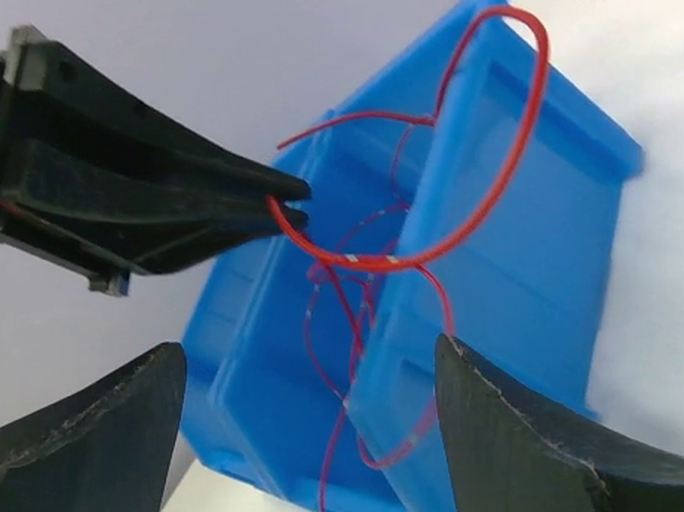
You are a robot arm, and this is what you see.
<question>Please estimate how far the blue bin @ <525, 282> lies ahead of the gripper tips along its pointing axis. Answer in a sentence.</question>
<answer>Counting only the direction the gripper points, the blue bin @ <525, 282> is ahead of the jaw tips by 6.9 cm.</answer>
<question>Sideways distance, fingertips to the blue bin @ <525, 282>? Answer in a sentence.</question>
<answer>The arm's lateral step to align the jaws with the blue bin @ <525, 282> is 8.5 cm to the right.</answer>
